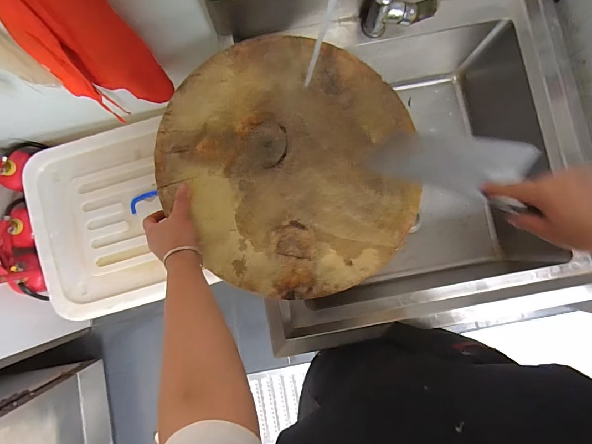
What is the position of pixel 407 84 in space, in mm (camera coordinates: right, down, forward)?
(320, -394, 964)

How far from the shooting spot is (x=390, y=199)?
2.009 ft

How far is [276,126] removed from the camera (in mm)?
600

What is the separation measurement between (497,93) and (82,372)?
1.564m

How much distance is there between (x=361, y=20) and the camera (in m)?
0.710

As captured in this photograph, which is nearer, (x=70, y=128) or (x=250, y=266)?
(x=250, y=266)

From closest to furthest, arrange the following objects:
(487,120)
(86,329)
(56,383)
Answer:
(487,120), (56,383), (86,329)

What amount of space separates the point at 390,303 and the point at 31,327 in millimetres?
1198

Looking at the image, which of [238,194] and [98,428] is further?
[98,428]

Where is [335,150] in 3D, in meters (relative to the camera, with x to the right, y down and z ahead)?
(0.072, -0.130, 0.614)

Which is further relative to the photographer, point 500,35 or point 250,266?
point 500,35

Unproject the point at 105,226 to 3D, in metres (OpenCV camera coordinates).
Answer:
(-0.582, 0.013, 1.029)

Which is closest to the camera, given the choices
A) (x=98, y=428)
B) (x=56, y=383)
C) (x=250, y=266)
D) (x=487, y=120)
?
(x=250, y=266)

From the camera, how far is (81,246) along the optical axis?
3.364 feet

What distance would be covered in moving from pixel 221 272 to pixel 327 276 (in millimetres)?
179

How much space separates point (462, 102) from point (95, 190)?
110.6cm

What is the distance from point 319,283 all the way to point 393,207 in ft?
0.630

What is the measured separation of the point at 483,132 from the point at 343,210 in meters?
0.542

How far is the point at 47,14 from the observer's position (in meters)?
0.532

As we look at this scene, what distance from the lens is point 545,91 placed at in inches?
27.14

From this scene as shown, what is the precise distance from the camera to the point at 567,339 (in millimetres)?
1620

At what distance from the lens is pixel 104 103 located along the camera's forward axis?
85.9cm

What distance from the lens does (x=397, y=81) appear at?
3.108ft
